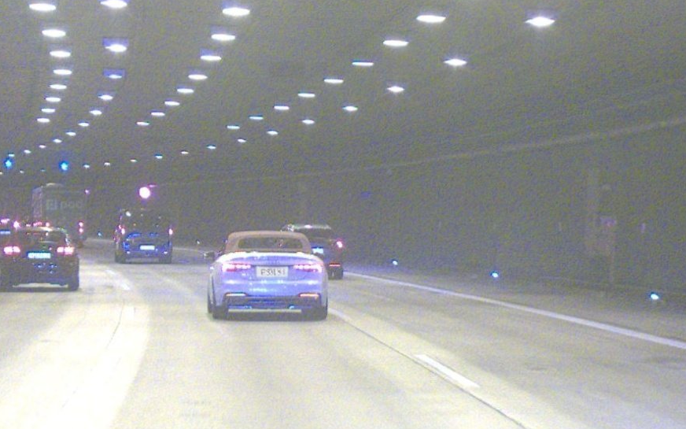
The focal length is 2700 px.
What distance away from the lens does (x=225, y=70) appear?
62.6 meters

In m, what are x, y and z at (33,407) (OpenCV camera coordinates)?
(-2.54, 1.57, 22.09)

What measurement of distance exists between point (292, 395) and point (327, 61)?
119 ft

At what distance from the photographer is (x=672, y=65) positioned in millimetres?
55834

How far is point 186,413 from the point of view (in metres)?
21.4

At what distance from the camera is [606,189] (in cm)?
6494

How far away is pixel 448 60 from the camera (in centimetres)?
5767

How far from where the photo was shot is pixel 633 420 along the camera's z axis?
2093 cm

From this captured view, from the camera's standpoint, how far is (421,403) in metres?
22.7

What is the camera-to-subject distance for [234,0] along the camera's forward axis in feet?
144

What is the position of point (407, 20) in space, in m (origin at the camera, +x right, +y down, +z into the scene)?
(1.10, -3.33, 46.66)

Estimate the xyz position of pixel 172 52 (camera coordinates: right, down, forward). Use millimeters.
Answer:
(-3728, -3523, 58988)

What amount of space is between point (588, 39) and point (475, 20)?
15.1ft

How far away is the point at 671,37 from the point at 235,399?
26.0m

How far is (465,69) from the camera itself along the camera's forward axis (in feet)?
200
